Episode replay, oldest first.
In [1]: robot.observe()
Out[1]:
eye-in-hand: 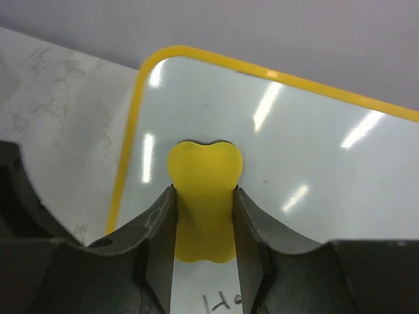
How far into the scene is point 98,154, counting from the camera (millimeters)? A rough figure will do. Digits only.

305

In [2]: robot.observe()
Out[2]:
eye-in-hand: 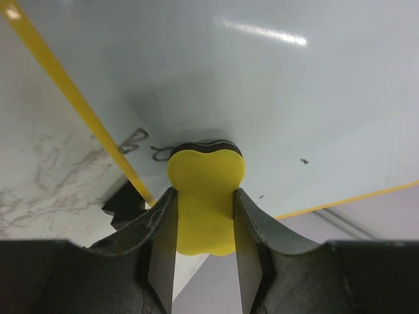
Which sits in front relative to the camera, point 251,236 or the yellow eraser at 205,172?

point 251,236

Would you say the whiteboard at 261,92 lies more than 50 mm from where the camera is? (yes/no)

yes

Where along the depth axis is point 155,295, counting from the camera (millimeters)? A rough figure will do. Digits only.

79

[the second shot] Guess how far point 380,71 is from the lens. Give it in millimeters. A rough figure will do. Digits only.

129

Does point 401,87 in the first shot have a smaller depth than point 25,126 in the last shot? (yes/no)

no

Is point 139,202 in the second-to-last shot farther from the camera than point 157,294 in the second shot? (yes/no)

yes

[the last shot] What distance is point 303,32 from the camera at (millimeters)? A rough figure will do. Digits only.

101

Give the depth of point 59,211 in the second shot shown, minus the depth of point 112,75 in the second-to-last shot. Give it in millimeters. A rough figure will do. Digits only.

-202

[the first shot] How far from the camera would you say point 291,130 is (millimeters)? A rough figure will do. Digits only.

153

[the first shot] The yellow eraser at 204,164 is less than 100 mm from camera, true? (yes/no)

no

